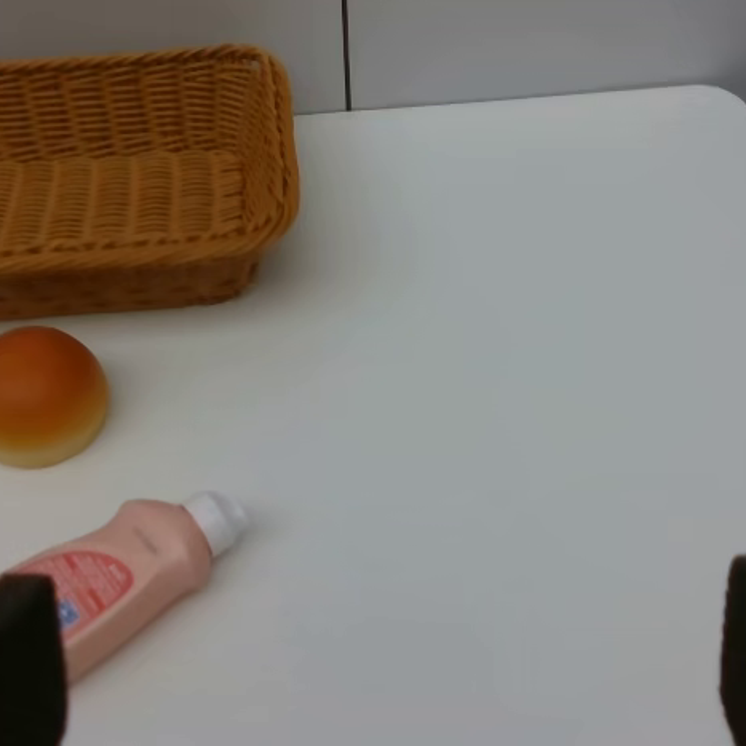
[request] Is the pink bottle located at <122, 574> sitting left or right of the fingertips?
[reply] Left
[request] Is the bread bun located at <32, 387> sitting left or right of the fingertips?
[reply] Left
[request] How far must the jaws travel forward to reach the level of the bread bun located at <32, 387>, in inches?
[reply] About 12.4 in
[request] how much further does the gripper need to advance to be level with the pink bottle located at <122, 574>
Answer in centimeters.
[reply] About 23.2 cm
